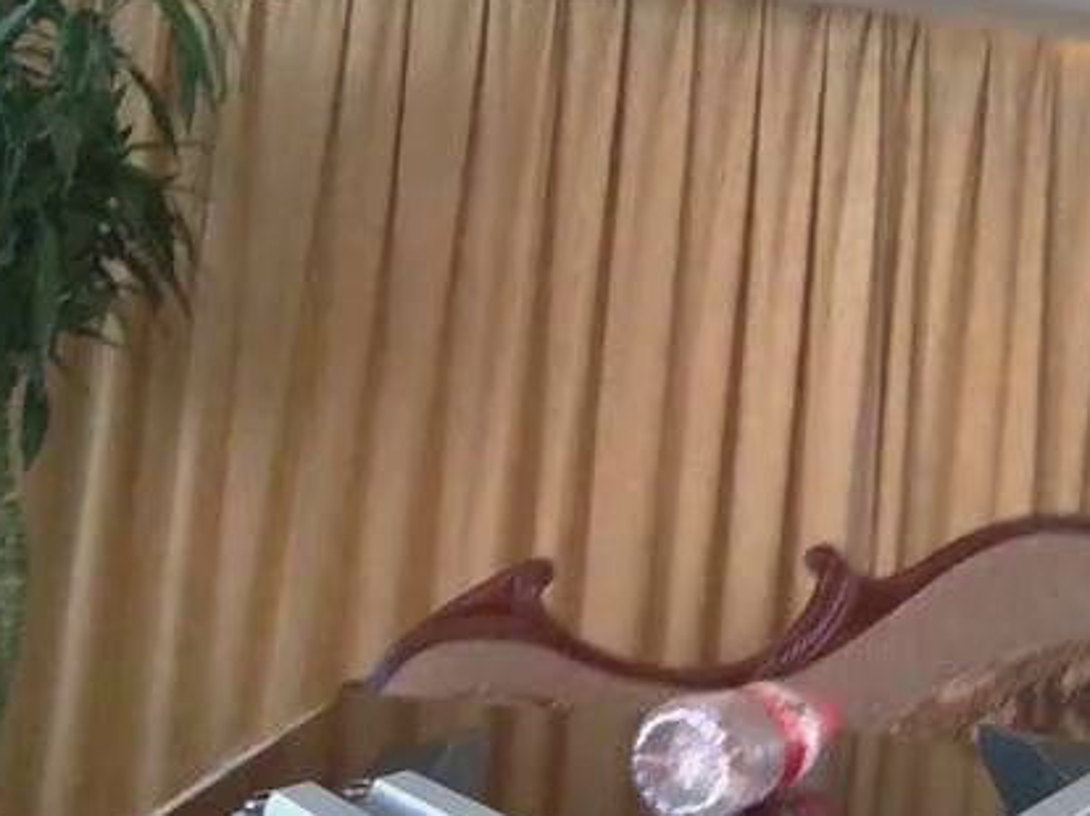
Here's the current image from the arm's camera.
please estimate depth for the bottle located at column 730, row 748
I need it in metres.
about 0.500 m
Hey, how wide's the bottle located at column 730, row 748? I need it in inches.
about 2.5 in
